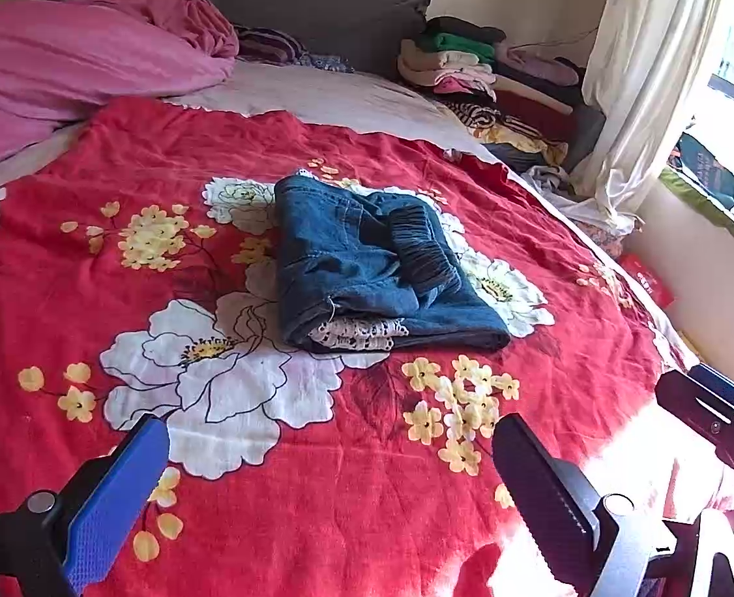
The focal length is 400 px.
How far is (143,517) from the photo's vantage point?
15.4 centimetres

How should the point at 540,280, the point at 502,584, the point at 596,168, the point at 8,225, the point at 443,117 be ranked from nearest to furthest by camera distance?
the point at 502,584 < the point at 8,225 < the point at 540,280 < the point at 443,117 < the point at 596,168

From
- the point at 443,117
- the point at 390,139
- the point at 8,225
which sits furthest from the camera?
the point at 443,117

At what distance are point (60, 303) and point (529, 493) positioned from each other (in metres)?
0.298

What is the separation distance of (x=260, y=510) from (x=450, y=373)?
6.37 inches

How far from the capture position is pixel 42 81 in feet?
1.334

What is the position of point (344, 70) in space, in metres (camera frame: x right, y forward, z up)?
(-0.084, 1.703, 1.087)

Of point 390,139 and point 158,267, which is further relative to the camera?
point 390,139

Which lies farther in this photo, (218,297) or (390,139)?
(390,139)

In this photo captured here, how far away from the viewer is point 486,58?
5.419ft

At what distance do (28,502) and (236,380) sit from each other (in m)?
0.170

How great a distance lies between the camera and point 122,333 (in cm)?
22.6

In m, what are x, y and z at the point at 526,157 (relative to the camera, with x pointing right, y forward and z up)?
(0.777, 1.750, 0.675)

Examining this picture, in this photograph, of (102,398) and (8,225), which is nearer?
(102,398)

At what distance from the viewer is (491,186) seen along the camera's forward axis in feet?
2.345

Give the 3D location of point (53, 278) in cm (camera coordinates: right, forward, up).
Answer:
(-24.2, 24.3, 1.7)

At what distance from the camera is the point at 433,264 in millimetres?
292

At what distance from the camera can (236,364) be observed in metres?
0.233

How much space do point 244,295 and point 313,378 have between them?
9.1 cm

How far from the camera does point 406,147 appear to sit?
0.728 metres

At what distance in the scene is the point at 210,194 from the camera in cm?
37.3

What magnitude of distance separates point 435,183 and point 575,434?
0.453 meters

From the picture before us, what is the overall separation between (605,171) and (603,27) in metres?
0.909
